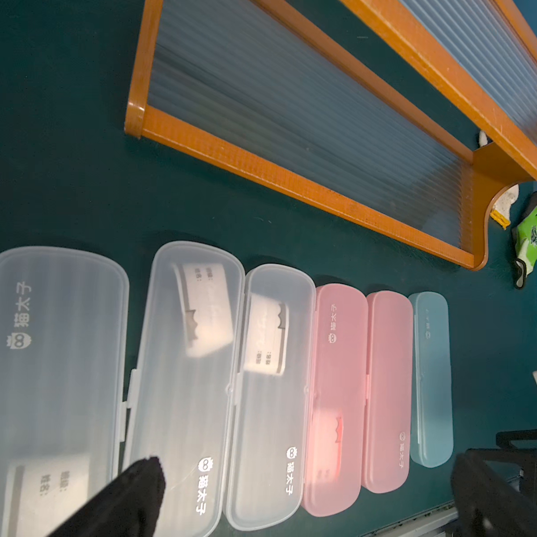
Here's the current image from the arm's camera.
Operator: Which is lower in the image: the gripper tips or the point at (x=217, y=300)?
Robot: the gripper tips
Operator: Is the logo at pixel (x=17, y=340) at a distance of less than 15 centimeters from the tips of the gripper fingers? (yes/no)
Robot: no
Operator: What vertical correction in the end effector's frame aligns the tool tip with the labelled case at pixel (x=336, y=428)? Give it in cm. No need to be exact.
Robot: down by 18 centimeters
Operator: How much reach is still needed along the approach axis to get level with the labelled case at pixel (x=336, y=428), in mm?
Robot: roughly 152 millimeters
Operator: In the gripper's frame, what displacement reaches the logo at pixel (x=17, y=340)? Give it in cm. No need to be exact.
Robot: left by 18 centimeters; down by 2 centimeters; forward by 8 centimeters
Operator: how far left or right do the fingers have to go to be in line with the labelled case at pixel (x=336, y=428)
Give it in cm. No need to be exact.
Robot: right by 3 centimeters
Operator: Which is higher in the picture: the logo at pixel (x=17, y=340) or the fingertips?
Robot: the logo at pixel (x=17, y=340)
